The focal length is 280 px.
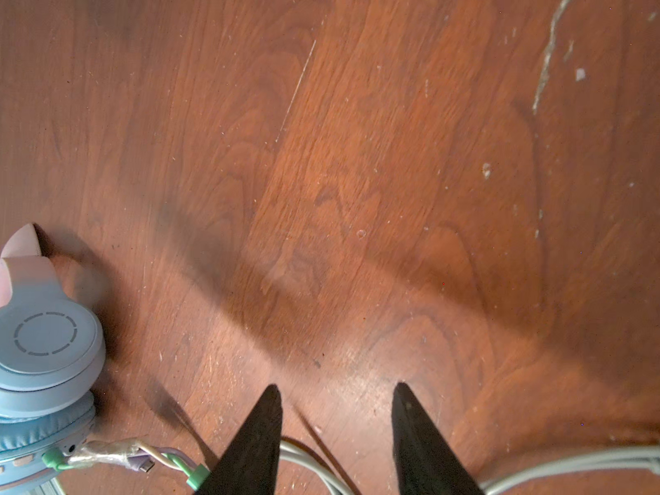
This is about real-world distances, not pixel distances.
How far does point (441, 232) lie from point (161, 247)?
199 mm

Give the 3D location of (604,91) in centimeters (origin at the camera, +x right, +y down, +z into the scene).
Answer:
(9.8, -5.2, 9.6)

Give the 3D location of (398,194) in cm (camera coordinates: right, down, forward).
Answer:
(3.2, -2.4, 13.1)

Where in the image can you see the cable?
(312, 460)

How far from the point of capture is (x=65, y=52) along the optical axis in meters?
0.25

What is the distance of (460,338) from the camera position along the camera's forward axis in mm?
125

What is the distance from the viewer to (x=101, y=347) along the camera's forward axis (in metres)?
0.24

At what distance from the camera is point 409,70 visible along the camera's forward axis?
12.3 centimetres

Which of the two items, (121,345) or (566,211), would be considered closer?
(566,211)

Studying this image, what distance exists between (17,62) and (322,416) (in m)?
0.44

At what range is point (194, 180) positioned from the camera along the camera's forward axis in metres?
0.19

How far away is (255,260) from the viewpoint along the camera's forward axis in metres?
0.17

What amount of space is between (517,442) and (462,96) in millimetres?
140

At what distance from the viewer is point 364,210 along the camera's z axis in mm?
139

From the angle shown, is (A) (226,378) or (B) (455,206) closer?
(B) (455,206)

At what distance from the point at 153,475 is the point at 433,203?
30.6 cm

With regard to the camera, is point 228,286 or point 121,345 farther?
point 121,345

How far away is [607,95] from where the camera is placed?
95 millimetres
